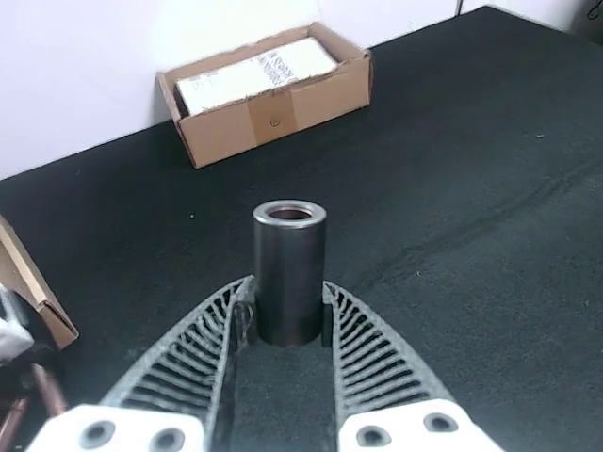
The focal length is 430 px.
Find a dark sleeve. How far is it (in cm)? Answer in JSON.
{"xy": [289, 255], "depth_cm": 11.6}
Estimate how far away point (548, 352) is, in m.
0.222
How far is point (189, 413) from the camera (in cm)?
8.4
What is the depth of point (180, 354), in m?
0.097
